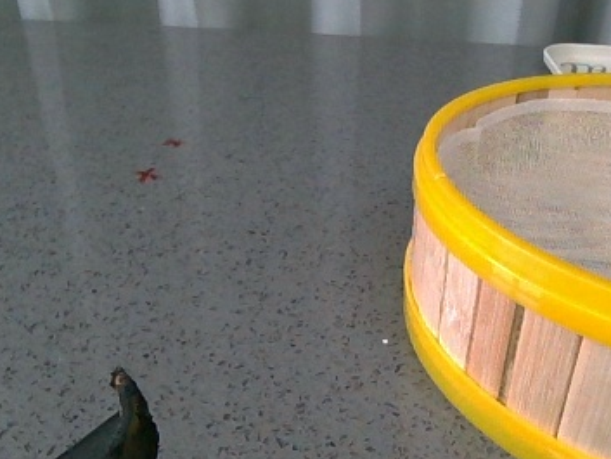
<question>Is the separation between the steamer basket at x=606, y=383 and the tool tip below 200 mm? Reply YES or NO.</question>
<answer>YES</answer>
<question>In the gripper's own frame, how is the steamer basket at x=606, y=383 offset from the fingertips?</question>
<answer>right: 51 mm, down: 44 mm, forward: 65 mm</answer>
